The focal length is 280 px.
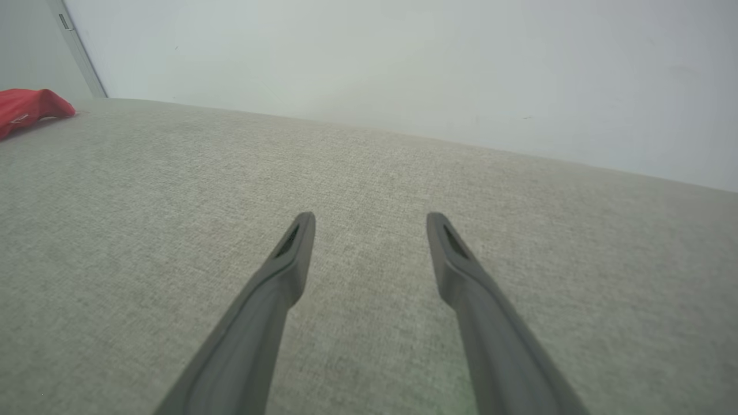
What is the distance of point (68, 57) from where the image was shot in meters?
0.647

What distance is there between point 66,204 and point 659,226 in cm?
37.6

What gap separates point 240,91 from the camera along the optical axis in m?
0.581

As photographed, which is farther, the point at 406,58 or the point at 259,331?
the point at 406,58

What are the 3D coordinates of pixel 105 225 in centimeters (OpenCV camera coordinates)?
(-14.9, 1.2, 15.4)

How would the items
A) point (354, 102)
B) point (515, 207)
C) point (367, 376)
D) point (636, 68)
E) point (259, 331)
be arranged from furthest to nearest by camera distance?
1. point (354, 102)
2. point (636, 68)
3. point (515, 207)
4. point (367, 376)
5. point (259, 331)

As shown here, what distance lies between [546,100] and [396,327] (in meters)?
0.425

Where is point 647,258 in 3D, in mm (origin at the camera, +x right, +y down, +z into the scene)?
(149, 29, 143)

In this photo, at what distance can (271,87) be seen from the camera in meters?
0.547

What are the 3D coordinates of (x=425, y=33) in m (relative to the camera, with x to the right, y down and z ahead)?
(0.084, -0.250, 0.405)

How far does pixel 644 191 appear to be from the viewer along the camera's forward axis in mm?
209

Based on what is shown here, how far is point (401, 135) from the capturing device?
11.92 inches

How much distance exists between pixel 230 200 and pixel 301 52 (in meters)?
0.409

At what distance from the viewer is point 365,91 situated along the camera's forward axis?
48.4cm

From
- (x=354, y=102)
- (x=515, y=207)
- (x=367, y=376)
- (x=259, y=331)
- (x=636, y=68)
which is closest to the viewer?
(x=259, y=331)

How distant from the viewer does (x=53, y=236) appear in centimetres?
14.7

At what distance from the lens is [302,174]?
0.205 meters

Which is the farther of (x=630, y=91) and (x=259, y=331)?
(x=630, y=91)

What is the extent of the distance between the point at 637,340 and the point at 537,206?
0.092 metres

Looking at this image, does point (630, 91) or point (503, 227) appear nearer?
point (503, 227)

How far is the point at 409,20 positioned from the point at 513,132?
229mm

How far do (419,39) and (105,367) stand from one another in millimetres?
471

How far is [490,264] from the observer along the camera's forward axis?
5.34 inches
